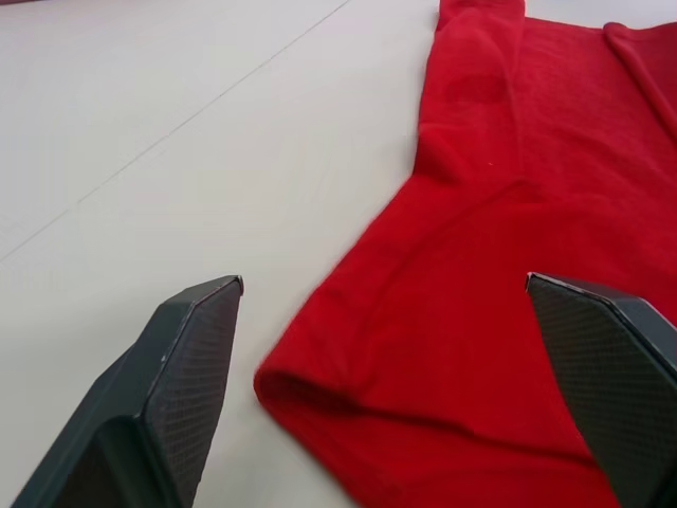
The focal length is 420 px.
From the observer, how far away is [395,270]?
0.183m

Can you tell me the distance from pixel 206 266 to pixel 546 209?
0.171 m

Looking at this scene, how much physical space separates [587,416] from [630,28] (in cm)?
42.9

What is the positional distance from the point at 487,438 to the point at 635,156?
0.220 metres

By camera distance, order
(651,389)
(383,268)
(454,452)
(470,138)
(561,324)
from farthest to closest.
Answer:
(470,138)
(383,268)
(454,452)
(561,324)
(651,389)

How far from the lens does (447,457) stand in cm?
12.4

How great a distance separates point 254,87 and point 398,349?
0.238 m

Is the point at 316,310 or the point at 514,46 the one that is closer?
the point at 316,310

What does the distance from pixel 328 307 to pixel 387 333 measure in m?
0.025

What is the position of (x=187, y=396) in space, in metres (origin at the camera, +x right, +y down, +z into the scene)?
(-0.024, 0.023, 0.067)

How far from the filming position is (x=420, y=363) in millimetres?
146

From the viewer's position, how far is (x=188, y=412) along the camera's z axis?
0.219 ft

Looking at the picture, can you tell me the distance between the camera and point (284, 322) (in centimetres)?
15.9

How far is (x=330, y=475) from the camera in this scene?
121mm

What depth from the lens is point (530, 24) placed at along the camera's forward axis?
0.375 metres

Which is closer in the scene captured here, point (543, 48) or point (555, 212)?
point (555, 212)

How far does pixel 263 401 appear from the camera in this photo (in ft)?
0.448

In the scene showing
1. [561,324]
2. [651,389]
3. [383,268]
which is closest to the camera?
[651,389]

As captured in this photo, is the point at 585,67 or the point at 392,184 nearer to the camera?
the point at 392,184

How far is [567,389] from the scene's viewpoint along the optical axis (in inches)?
3.21

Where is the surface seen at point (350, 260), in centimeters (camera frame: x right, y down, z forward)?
(0.5, 0.4, 18.5)

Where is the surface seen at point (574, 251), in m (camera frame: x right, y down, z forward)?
(0.113, -0.001, 0.197)

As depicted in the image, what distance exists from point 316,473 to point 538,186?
0.619 ft
